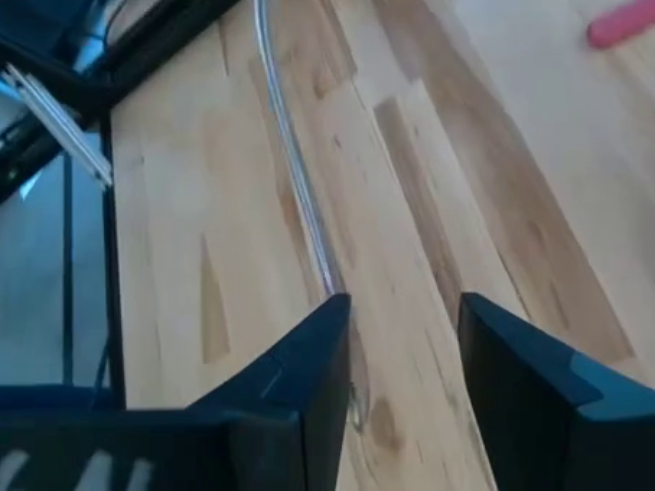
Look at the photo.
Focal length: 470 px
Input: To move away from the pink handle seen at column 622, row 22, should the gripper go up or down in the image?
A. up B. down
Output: B
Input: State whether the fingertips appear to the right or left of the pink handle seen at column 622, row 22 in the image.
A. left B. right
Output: A
